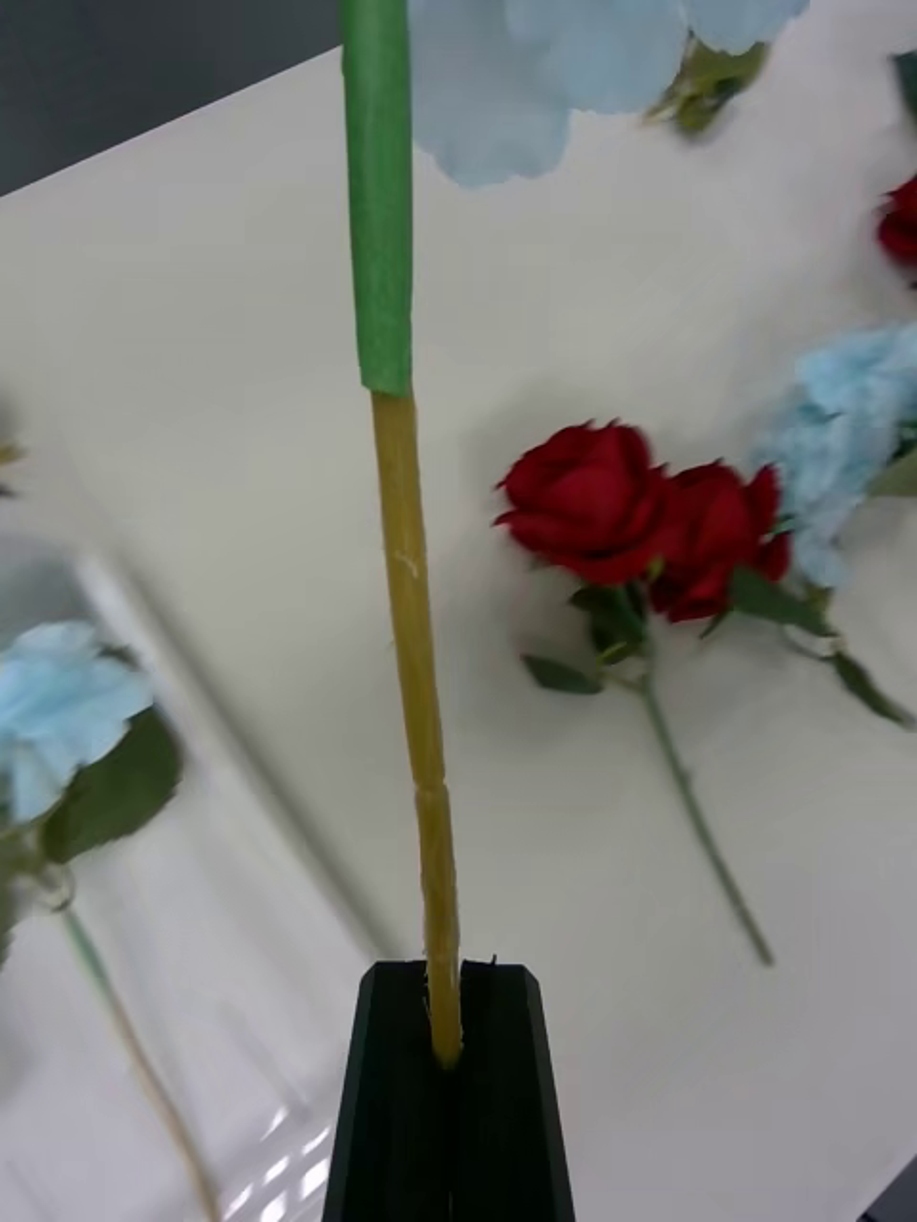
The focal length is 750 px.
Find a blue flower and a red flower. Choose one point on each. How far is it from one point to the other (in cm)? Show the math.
Blue flower: at (58, 701), depth ≈ 27.6 cm
Red flower: at (717, 524), depth ≈ 37.7 cm
Gap across the image ≈ 29.0 cm
Depth gap = 37.7 − 27.6 = 10.1 cm
Straight-line distance = √(gap across the image² + depth gap²) = √(29.0² + 10.1²) = 30.7 cm
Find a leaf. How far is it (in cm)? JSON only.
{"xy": [144, 770], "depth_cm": 34.7}
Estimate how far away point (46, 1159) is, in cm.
33.6
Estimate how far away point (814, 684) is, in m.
0.451
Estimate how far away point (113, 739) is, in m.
0.286
